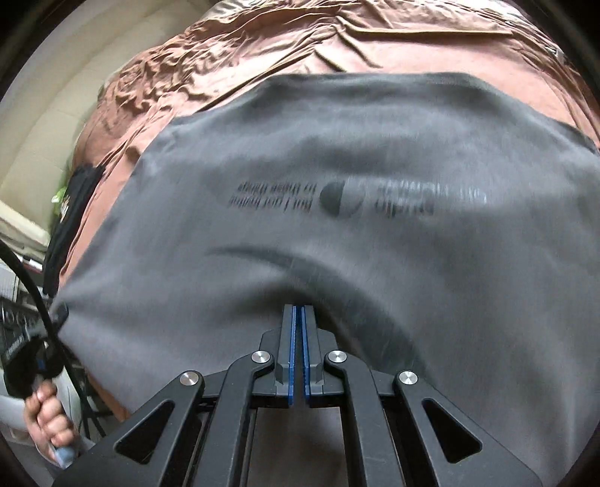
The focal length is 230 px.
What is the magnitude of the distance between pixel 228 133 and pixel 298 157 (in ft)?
0.289

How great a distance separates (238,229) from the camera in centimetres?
14.0

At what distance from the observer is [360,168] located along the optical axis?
12.4 cm

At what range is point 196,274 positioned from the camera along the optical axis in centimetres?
14.7

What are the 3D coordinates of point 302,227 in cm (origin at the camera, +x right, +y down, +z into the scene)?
(0.2, -1.4, 13.0)

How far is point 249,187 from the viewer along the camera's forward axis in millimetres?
149

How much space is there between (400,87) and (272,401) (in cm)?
20.3

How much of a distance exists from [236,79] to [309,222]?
27.9 centimetres

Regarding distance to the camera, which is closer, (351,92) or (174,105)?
(351,92)

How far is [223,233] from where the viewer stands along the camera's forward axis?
14.4cm

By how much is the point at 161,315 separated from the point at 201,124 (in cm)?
19.3

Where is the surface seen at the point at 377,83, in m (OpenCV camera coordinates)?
(0.059, -0.127, 0.137)

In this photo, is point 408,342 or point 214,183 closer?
point 408,342

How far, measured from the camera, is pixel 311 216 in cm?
12.9

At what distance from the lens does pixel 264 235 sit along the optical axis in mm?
133

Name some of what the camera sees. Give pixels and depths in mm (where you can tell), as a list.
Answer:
- grey T-shirt (337,232): 126 mm
- brown bedcover (262,49)
- black cable (26,274)

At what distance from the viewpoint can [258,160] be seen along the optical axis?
6.01 inches
